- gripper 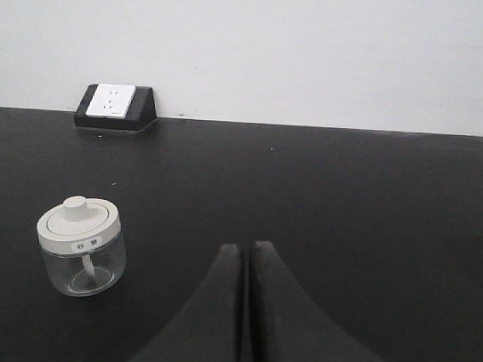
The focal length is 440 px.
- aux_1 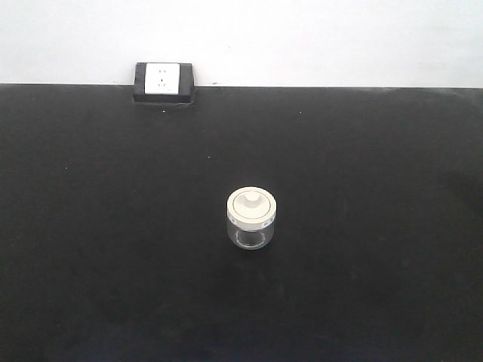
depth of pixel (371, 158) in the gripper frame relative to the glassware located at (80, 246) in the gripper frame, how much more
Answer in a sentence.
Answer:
Pixel (371, 158) in the gripper frame sits deeper in the scene than the glassware located at (80, 246) in the gripper frame, by 12.4 inches.
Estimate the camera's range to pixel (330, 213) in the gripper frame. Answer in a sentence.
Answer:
From the lens, pixel (330, 213) in the gripper frame is about 24.0 inches away.
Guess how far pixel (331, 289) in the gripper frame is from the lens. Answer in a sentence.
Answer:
Pixel (331, 289) in the gripper frame lies at roughly 18.8 inches from the camera.
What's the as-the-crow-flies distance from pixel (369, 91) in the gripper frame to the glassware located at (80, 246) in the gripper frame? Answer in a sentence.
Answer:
The estimated distance from the glassware located at (80, 246) in the gripper frame to pixel (369, 91) in the gripper frame is 24.2 inches.
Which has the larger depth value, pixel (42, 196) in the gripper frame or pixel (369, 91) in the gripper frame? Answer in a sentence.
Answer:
Measured from the camera, the farther of pixel (42, 196) in the gripper frame and pixel (369, 91) in the gripper frame is pixel (369, 91) in the gripper frame.
